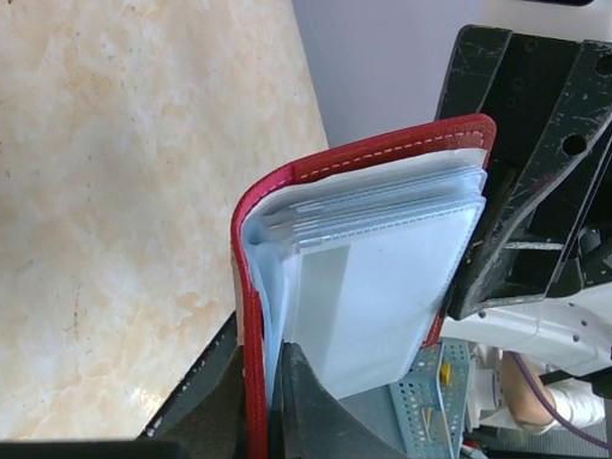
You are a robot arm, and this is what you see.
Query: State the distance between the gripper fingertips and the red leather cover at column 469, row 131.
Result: I estimate 81 mm.
